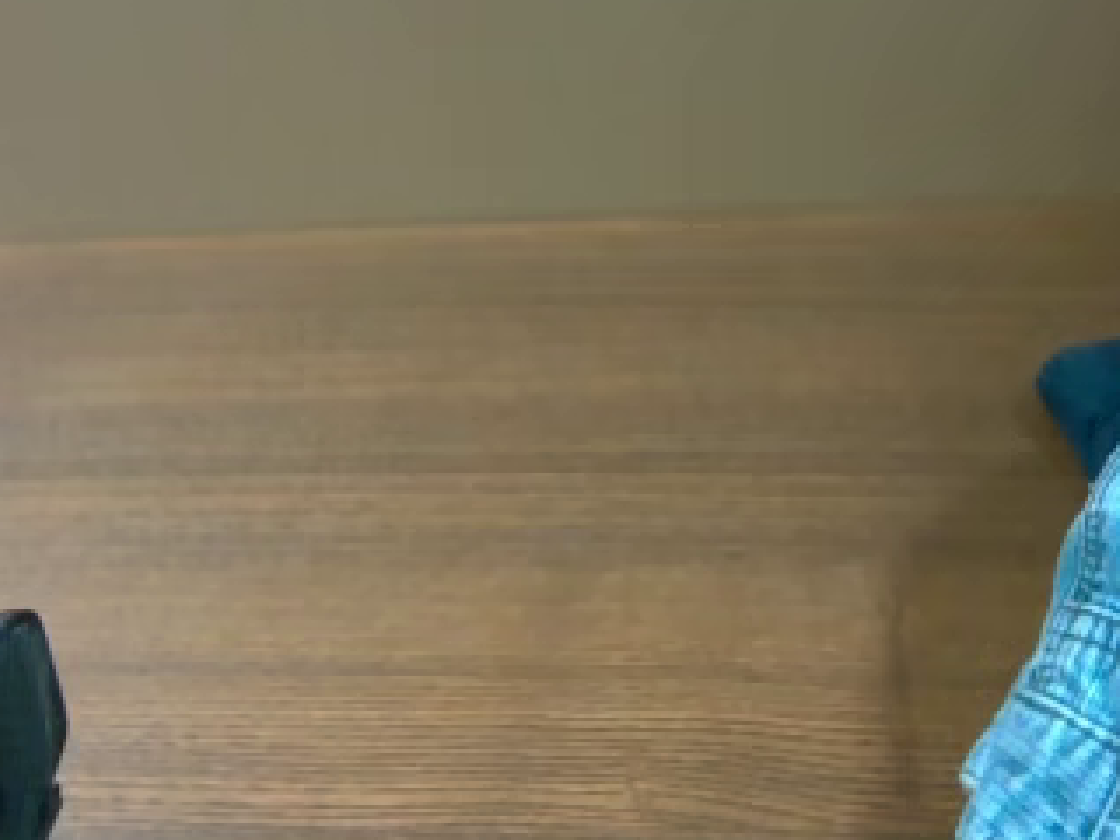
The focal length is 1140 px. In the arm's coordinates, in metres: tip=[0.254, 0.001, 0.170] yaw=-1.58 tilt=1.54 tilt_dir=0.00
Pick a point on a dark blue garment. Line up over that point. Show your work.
Dark blue garment: pixel (1097, 379)
Spot straight below the gripper: below the image
Offset right in the image: about 0.160 m
Offset up in the image: about 0.287 m
Image right, in the arm's axes = (cos(yaw), sin(yaw)) = (cos(-1.58), sin(-1.58)) = (-0.009, -1.000)
Image up, in the arm's axes = (-sin(yaw), cos(yaw)) = (1.000, -0.009)
Move = offset right * image right + offset up * image up = 0.160 * (-0.009, -1.000) + 0.287 * (1.000, -0.009) = (0.286, -0.163) m
Goal = tip + move = (0.254, 0.001) + (0.286, -0.163) = (0.540, -0.162) m
Distance to move = sqrt(0.286^2 + (-0.163)^2) = 0.329 m
Already lined up (within 0.02 m)? 0.329 >= 0.02, so no
